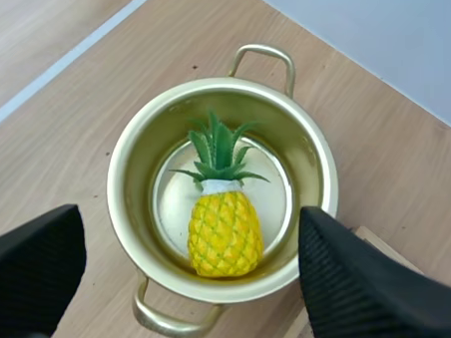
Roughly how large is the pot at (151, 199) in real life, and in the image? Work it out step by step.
True span ~ 16.2 cm
Edge pixels: (123, 248), (322, 134)
Span in pixels = sqrt((322 - 123)**2 + (248 - 134)**2) = 229 px
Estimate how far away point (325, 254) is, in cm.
9.1
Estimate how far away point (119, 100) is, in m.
0.38
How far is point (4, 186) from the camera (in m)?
0.34
